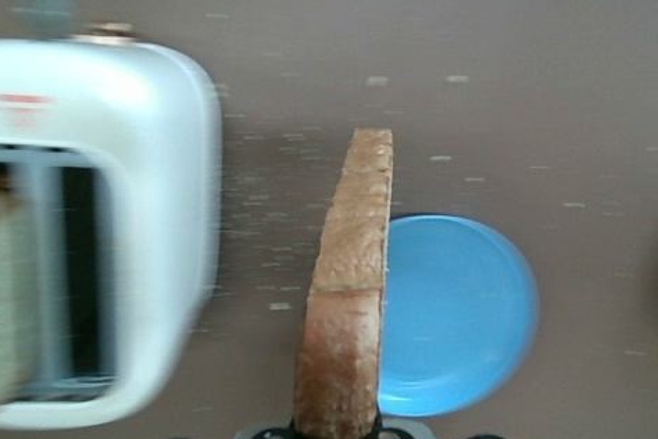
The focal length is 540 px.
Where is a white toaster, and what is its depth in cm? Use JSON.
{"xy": [102, 129], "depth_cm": 27.4}
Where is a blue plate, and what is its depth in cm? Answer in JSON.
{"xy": [460, 292], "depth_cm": 49.9}
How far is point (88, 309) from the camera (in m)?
0.310
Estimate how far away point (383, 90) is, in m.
0.449
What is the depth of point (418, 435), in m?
0.142
